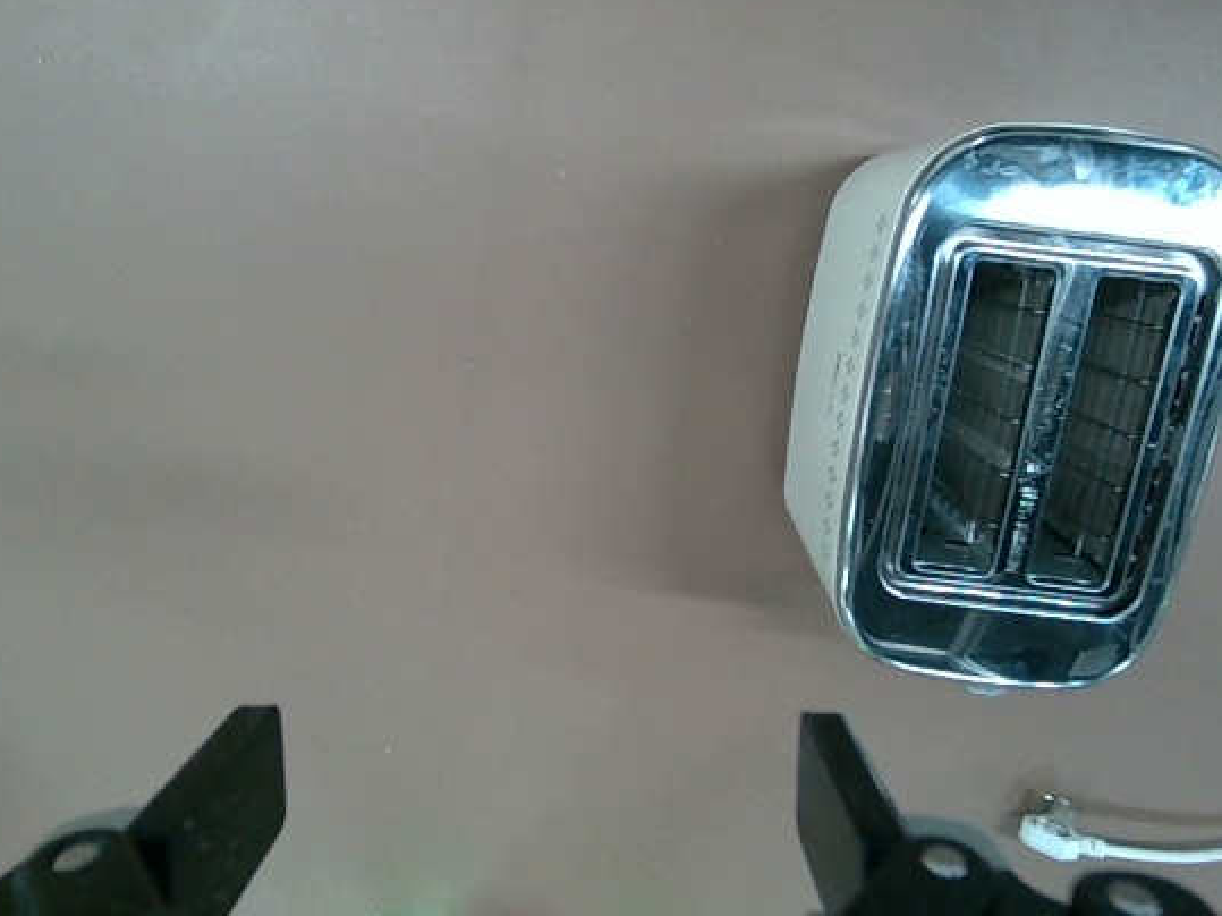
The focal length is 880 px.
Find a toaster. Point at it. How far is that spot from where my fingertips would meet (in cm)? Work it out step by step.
Where the fingertips would meet: at (548, 731), depth ≈ 16.4 cm
Toaster: at (1032, 289), depth ≈ 37.6 cm
Forward = object depth − fingertip depth = 37.6 − 16.4 = 21.2 cm
Right of the fingertips ≈ 19.4 cm
Down from the fingertips ≈ -11.3 cm
Distance = √(forward² + right² + down²) = √(21.2² + 19.4² + (-11.3)²) = 30.9 cm
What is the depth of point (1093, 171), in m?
0.352
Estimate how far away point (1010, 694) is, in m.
0.602
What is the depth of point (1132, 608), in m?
0.392
